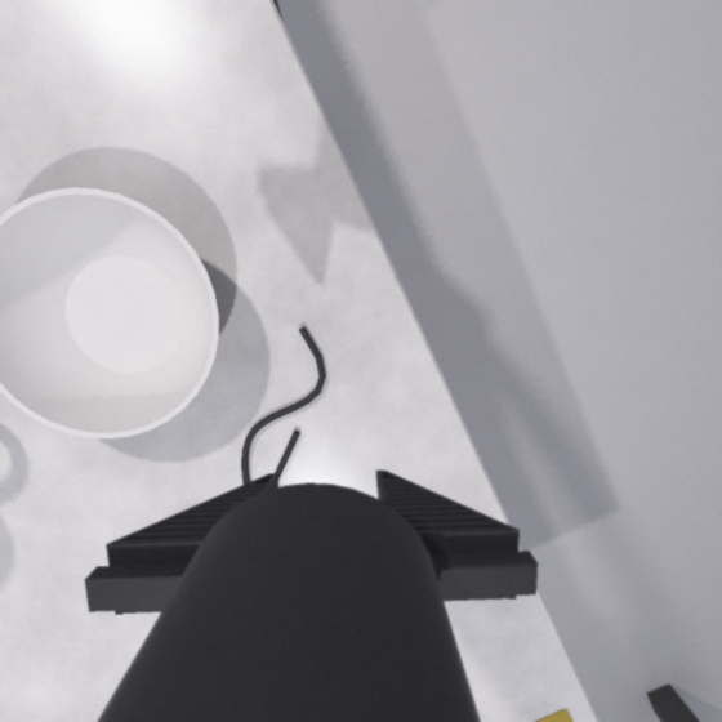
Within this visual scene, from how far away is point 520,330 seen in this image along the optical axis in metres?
1.128

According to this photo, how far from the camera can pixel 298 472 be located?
10.61 inches

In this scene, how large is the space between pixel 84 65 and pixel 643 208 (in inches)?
49.55

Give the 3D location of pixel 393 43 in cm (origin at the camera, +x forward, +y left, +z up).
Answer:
(100.2, -8.0, 77.2)

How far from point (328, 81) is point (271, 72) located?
37.17 inches

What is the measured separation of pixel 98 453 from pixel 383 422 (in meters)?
0.184

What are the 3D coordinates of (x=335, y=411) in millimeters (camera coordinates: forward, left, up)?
(263, 16, -33)

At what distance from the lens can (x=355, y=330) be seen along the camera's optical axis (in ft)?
0.836

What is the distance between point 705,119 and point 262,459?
1.397 m

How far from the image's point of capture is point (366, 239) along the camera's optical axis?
24.6 centimetres

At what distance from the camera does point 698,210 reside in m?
1.085

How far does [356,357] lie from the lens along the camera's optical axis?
0.845 feet

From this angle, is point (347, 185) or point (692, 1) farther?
point (692, 1)

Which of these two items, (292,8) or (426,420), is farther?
(292,8)

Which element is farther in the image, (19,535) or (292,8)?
(292,8)

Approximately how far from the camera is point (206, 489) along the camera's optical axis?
27.0 cm

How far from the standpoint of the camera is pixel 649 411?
1175 mm
